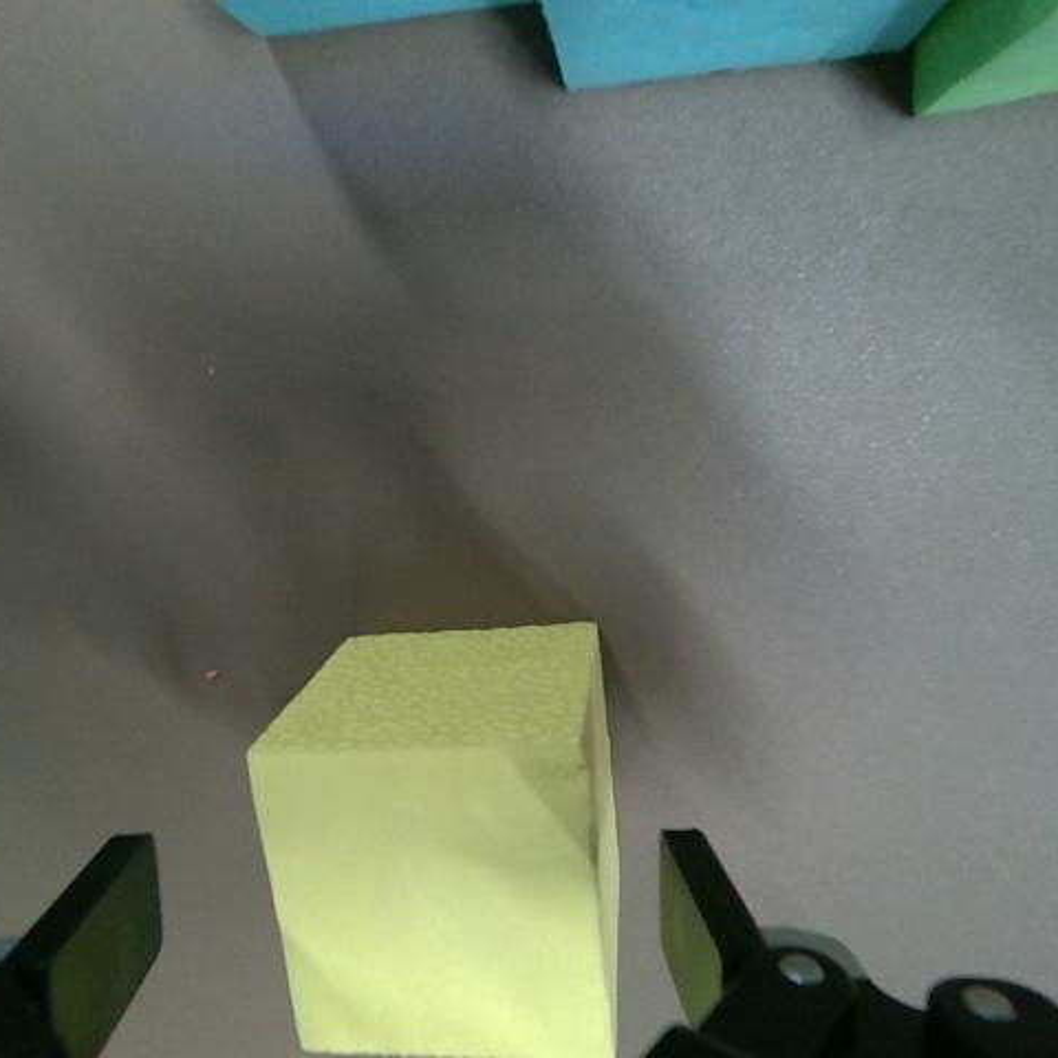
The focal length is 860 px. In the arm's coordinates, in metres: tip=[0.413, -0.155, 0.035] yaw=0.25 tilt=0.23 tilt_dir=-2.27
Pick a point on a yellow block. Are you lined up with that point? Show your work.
Yellow block: at (435, 794)
Where the gripper would land: (411, 842)
Gap right in the image ≈ 0.010 m
Gap up in the image ≈ 0.025 m
Image right, in the arm's axes = (cos(yaw), sin(yaw)) = (cos(0.25), sin(0.25)) = (0.969, 0.247)
Image up, in the arm's axes = (-sin(yaw), cos(yaw)) = (-0.247, 0.969)
Move = gap right × image right + gap up × image up = 0.010 × (0.969, 0.247) + 0.025 × (-0.247, 0.969) = (0.004, 0.027) m
Goal = tip + move = (0.413, -0.155) + (0.004, 0.027) = (0.417, -0.128) m
Length of the move = √(0.004² + 0.027²) = 0.027 m
Lined up (within 0.02 m)? 0.027 ≥ 0.02, so no
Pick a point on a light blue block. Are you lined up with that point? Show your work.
Light blue block: at (611, 42)
Where the gripper would land: (411, 842)
Gap right in the image ≈ 0.033 m
Gap up in the image ≈ 0.143 m
Image right, in the arm's axes = (cos(yaw), sin(yaw)) = (cos(0.25), sin(0.25)) = (0.969, 0.247)
Image up, in the arm's axes = (-sin(yaw), cos(yaw)) = (-0.247, 0.969)
Move = gap right × image right + gap up × image up = 0.033 × (0.969, 0.247) + 0.143 × (-0.247, 0.969) = (-0.003, 0.147) m
Goal = tip + move = (0.413, -0.155) + (-0.003, 0.147) = (0.410, -0.008) m
Length of the move = √((-0.003)² + 0.147²) = 0.147 m
Lined up (within 0.02 m)? 0.147 ≥ 0.02, so no
